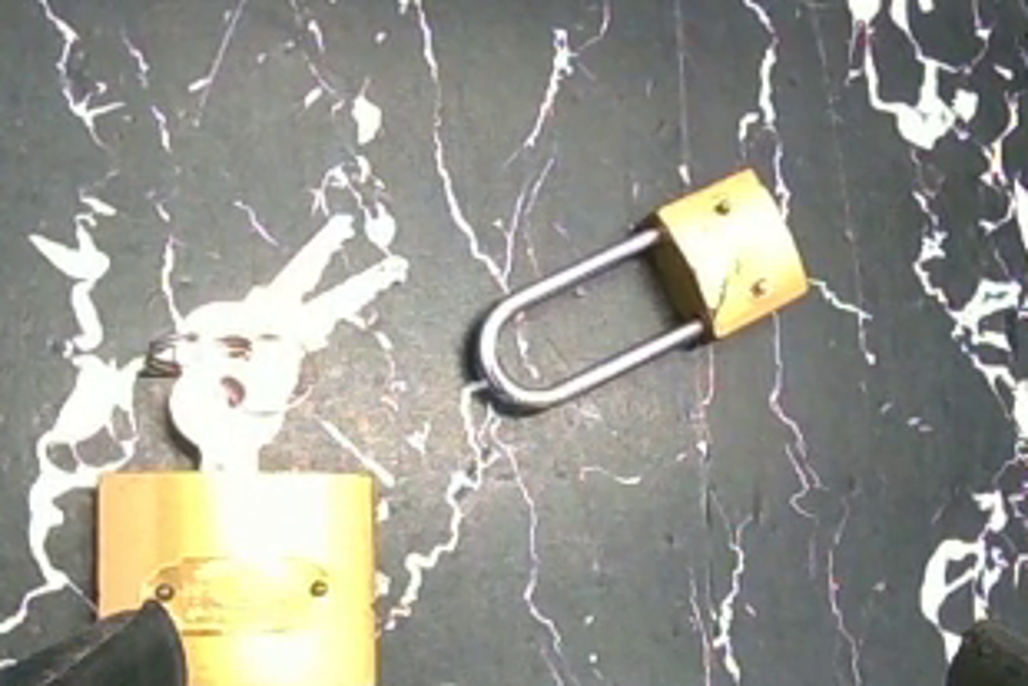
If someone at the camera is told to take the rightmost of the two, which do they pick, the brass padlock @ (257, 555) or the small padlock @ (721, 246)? the small padlock
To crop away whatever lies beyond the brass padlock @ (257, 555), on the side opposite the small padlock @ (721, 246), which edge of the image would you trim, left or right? left
